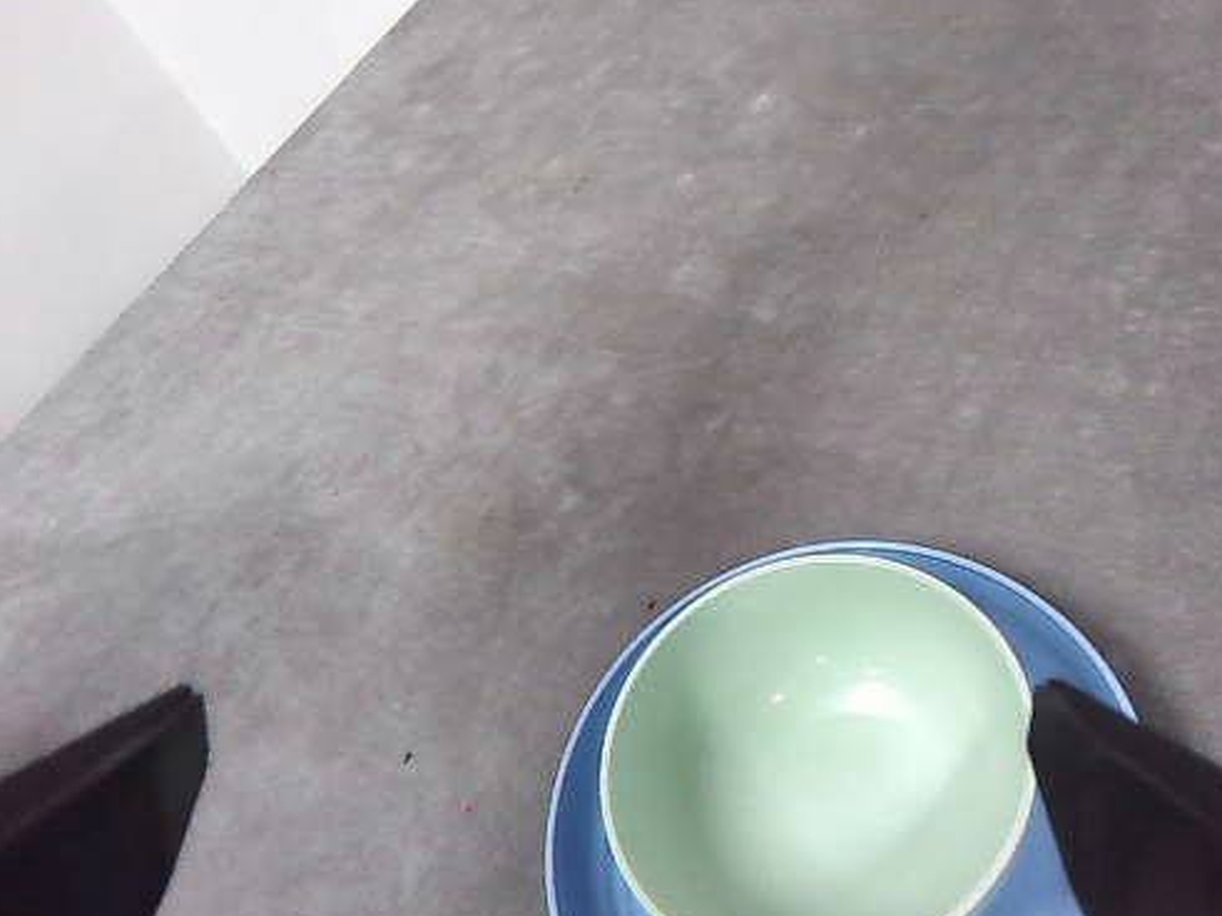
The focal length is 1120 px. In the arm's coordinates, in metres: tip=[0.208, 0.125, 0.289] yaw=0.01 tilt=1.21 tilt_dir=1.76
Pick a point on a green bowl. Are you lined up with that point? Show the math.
Green bowl: pixel (815, 787)
Going straight down, the gripper lands: below the picture
Error right in the picture ≈ -0.045 m
Error up in the picture ≈ 0.129 m
Picture right, in the arm's axes = (cos(yaw), sin(yaw)) = (cos(0.01), sin(0.01)) = (1.000, 0.010)
Picture up, in the arm's axes = (-sin(yaw), cos(yaw)) = (-0.010, 1.000)
Move = error right × picture right + error up × picture up = -0.045 × (1.000, 0.010) + 0.129 × (-0.010, 1.000) = (-0.046, 0.129) m
Target = tip + move = (0.208, 0.125) + (-0.046, 0.129) = (0.162, 0.254) m
Length of the move = √((-0.046)² + 0.129²) = 0.137 m
Lined up (within 0.02 m)? 0.137 ≥ 0.02, so no
